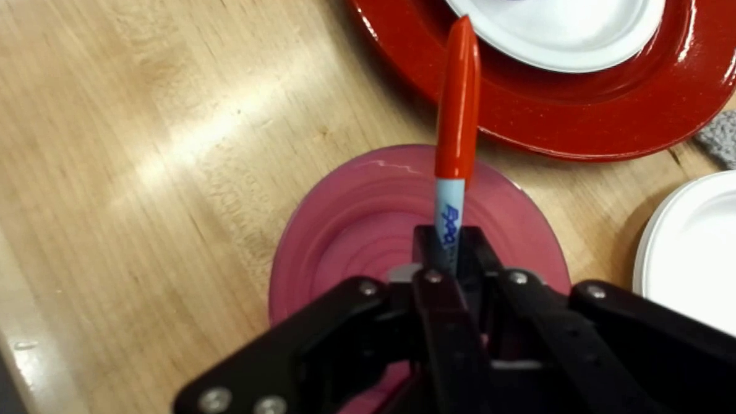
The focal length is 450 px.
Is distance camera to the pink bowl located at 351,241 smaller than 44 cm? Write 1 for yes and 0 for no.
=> 1
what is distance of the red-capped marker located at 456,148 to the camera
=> Close to 15.4 cm.
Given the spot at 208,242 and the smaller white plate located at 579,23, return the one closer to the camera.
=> The spot at 208,242 is closest.
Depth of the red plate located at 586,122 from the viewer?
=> Around 23.1 cm.
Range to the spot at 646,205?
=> About 25.4 cm from the camera.
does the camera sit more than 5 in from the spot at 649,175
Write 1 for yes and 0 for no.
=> 1
